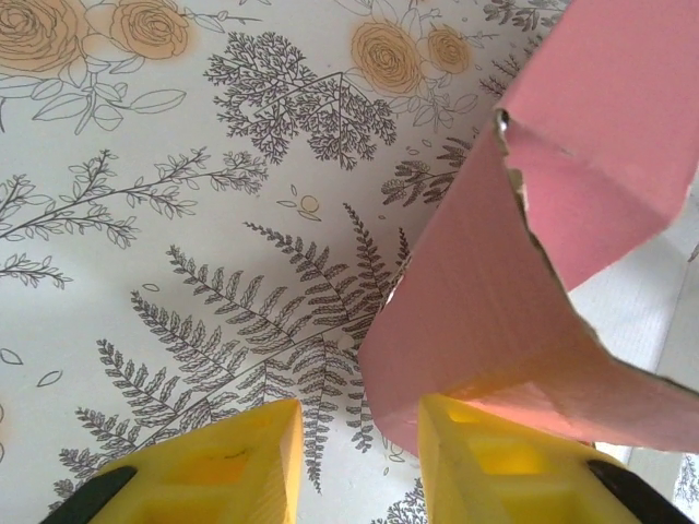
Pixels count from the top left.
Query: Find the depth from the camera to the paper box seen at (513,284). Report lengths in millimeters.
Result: 62 millimeters
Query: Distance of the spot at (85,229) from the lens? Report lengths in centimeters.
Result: 14.0 centimeters
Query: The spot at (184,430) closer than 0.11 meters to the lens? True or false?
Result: false
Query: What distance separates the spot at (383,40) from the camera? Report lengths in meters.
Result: 0.211 meters
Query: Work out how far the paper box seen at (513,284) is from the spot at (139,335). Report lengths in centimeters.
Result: 12.5 centimeters
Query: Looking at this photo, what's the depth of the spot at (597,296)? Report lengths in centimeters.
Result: 24.0 centimeters
